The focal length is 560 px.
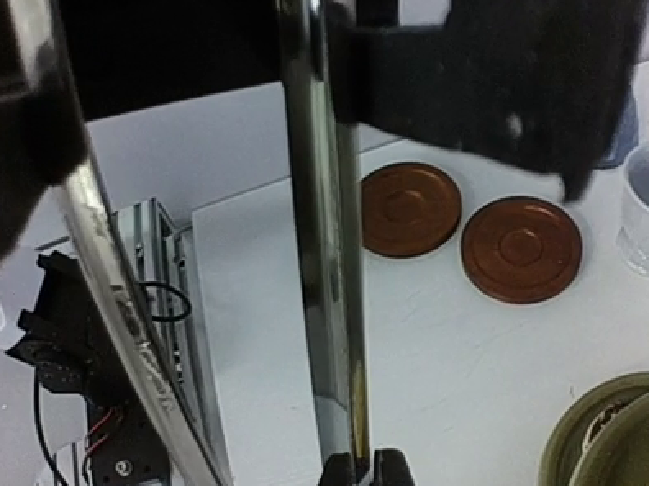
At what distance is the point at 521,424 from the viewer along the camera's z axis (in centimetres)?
39.5

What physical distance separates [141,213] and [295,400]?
277 millimetres

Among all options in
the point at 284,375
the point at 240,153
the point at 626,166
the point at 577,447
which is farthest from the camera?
the point at 240,153

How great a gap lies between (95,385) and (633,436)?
0.373 meters

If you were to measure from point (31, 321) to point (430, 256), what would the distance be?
336mm

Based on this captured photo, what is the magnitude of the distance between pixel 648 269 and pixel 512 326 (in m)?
0.133

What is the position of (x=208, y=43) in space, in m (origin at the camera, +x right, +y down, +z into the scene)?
(-0.021, -0.035, 0.095)

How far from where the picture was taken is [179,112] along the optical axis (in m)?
0.518

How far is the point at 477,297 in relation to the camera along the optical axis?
18.43 inches

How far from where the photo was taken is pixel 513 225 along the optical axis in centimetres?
49.1

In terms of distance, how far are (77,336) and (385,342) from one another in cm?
24.4

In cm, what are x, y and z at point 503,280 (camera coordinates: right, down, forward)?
(15.2, 3.4, 46.2)

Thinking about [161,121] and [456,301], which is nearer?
[456,301]

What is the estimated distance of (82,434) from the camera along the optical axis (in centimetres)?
46.2

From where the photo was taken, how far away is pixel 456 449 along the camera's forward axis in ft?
1.303

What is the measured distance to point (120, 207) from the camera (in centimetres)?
59.0

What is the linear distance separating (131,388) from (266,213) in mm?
227

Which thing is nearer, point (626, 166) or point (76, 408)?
point (626, 166)

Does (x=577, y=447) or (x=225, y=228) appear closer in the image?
(x=577, y=447)

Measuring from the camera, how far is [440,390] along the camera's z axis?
42.8 centimetres

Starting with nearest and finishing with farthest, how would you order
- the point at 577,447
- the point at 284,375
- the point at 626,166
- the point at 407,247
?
the point at 577,447 < the point at 626,166 < the point at 284,375 < the point at 407,247

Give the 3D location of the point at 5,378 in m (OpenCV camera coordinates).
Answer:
(-0.335, 0.148, 0.520)

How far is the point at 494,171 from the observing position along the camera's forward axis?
54.5 centimetres
